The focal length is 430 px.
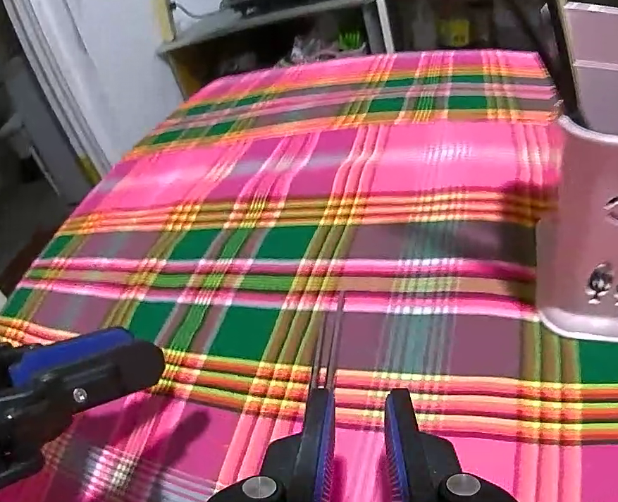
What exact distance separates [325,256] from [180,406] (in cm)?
12.9

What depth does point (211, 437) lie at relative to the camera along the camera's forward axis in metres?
0.205

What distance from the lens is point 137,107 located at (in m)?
1.308

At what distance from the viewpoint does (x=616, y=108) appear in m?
0.146

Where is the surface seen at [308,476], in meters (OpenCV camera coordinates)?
(-0.001, 0.045, 0.079)

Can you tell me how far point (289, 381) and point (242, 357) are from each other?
0.112 ft

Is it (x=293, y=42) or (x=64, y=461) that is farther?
(x=293, y=42)

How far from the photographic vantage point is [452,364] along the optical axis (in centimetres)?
19.5

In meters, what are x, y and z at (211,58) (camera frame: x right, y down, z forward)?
(-0.375, -0.717, 1.481)

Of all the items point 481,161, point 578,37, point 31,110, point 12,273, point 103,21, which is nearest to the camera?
point 578,37

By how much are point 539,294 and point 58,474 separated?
0.303m

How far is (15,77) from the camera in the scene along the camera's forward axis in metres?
1.502

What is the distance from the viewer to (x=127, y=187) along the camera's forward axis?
17.75 inches

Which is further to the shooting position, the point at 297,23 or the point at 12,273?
the point at 12,273

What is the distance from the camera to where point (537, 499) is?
13.5 cm

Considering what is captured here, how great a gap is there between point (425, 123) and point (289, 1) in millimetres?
1033

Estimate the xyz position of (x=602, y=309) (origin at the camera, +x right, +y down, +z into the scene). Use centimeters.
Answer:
(14.0, 2.5, 17.2)

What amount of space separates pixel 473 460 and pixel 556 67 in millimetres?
161

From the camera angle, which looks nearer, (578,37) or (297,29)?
(578,37)

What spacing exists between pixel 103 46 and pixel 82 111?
0.208 meters

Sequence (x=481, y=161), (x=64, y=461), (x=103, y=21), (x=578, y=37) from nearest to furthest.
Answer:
(x=578, y=37)
(x=64, y=461)
(x=481, y=161)
(x=103, y=21)

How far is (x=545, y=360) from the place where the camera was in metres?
0.180

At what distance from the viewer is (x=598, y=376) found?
164 millimetres
